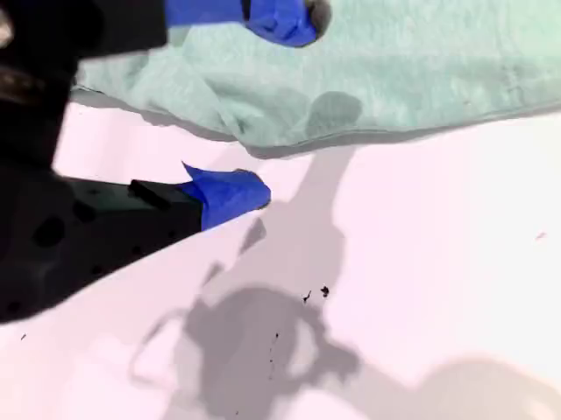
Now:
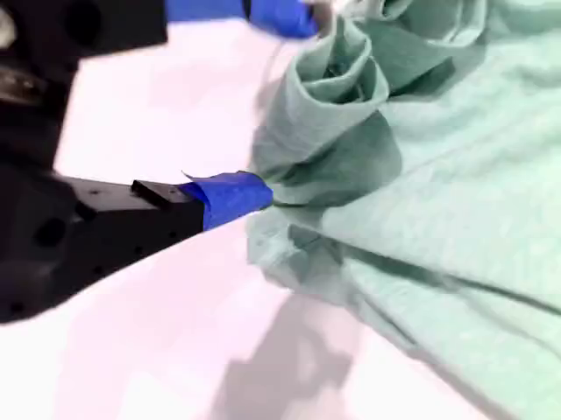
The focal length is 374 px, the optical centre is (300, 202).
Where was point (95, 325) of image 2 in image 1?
out of view
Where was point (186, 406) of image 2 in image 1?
[30, 330]
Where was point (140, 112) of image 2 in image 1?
out of view
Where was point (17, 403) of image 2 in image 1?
out of view
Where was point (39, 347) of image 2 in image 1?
out of view
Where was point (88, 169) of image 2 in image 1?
out of view
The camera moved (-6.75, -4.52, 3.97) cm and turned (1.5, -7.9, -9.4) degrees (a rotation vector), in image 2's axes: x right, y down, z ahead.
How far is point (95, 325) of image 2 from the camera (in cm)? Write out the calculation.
Same point in image 1: out of view, so can't triangulate
Estimated depth ≈ 22.7 cm
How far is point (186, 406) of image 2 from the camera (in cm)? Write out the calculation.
Same point in image 1: (30, 330)
Lens distortion: too large to triangulate
Estimated depth ≈ 17.3 cm
